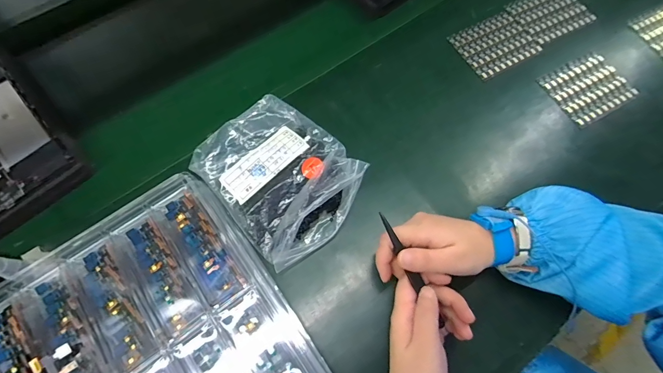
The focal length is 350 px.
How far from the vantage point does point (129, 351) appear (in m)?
0.31

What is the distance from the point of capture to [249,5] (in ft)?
2.00

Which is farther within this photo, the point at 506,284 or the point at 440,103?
the point at 440,103

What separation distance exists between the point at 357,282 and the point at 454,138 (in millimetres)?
204

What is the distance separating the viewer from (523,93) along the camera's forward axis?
42.7 centimetres

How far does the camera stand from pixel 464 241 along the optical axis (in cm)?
29.4

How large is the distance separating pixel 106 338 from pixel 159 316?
45 millimetres

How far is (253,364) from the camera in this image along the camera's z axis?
0.30 m

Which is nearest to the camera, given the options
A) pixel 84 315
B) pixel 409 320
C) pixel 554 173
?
pixel 409 320

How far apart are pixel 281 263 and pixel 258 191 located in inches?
3.26

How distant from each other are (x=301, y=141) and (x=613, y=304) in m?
0.33

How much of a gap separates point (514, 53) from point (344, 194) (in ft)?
1.00

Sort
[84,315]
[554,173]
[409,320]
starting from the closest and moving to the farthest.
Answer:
1. [409,320]
2. [84,315]
3. [554,173]

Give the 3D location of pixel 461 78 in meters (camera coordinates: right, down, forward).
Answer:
(0.169, -0.141, 0.440)

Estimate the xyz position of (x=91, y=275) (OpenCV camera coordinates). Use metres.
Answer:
(-0.220, 0.081, 0.333)

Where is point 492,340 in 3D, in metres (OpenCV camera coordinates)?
(0.156, 0.148, 0.334)

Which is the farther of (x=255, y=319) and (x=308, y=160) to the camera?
(x=308, y=160)

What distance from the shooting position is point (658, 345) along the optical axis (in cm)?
29.0

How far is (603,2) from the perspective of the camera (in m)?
0.55

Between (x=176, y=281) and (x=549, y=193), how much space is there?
14.44 inches

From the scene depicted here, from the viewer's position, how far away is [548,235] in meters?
0.30

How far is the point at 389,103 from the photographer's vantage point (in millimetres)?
429
